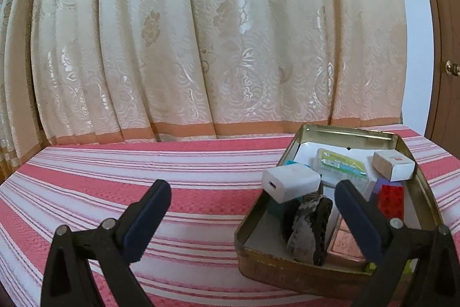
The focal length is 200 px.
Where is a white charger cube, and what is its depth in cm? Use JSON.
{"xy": [290, 182], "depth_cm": 16.9}
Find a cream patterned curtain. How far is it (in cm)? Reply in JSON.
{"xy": [210, 33], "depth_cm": 37.1}
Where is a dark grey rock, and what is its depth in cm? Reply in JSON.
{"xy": [307, 229], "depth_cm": 15.2}
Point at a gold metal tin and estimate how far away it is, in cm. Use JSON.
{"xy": [290, 267], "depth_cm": 11.1}
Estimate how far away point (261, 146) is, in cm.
40.1
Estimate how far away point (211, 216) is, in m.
0.22
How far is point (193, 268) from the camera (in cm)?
15.0
